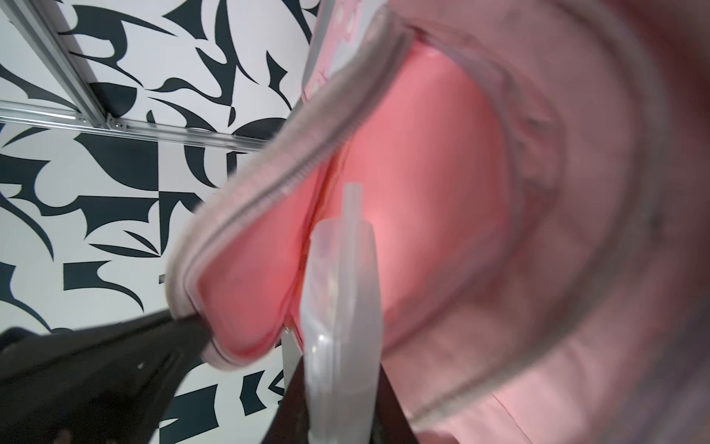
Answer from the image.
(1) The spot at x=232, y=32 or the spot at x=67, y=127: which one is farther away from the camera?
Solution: The spot at x=67, y=127.
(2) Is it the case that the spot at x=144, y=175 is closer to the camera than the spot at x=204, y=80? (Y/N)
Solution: N
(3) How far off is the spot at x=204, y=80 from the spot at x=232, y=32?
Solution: Roughly 0.140 m.
